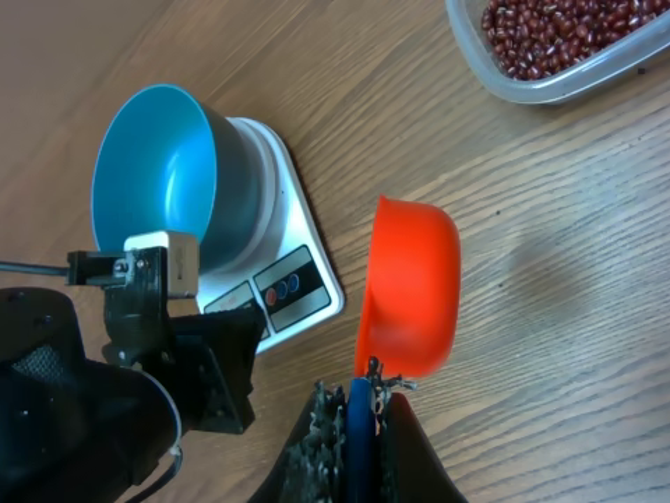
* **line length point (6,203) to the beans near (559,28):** 84.2 cm.
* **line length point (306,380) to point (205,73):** 34.5 cm.
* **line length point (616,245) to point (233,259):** 29.1 cm.
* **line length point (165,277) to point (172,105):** 18.4 cm.
